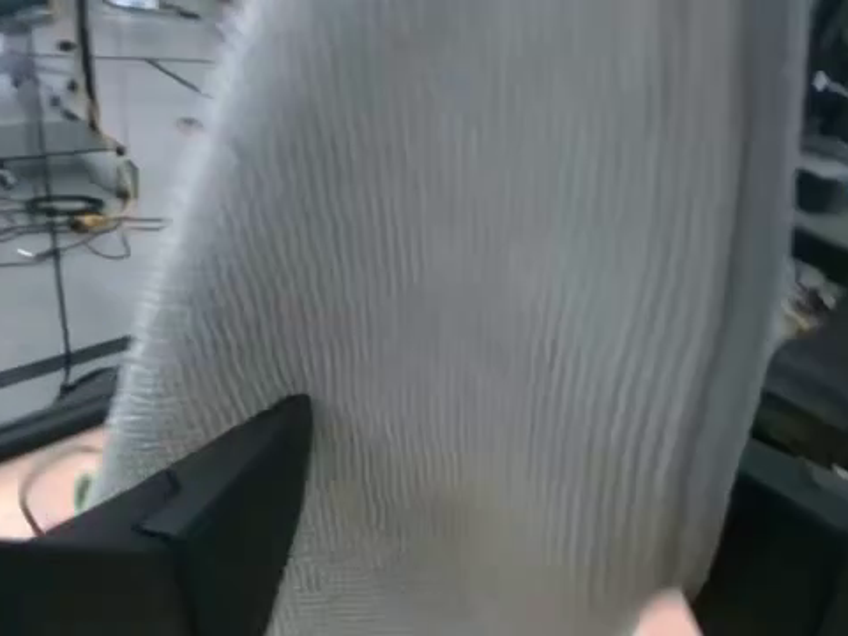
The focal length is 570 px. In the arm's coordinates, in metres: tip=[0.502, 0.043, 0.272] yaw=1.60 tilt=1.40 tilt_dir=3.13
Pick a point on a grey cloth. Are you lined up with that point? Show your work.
Grey cloth: pixel (502, 265)
Where the gripper would land, going straight down: (470, 422)
Offset right in the picture ≈ -0.005 m, ignoring height (the point only appears right of the landing spot because of the viewpoint)
Offset up in the picture ≈ -0.005 m, ignoring height (the point only appears above the landing spot because of the viewpoint)
Picture right, in the arm's axes = (cos(yaw), sin(yaw)) = (cos(1.60), sin(1.60)) = (-0.029, 1.000)
Picture up, in the arm's axes = (-sin(yaw), cos(yaw)) = (-1.000, -0.029)
Move = offset right × picture right + offset up × picture up = -0.005 × (-0.029, 1.000) + (-0.005) × (-1.000, -0.029) = (0.005, -0.005) m
Goal = tip + move = (0.502, 0.043) + (0.005, -0.005) = (0.507, 0.038) m
Distance to move = √(0.005² + (-0.005)²) = 0.007 m
Lined up (within 0.02 m)? 0.007 < 0.02, so yes
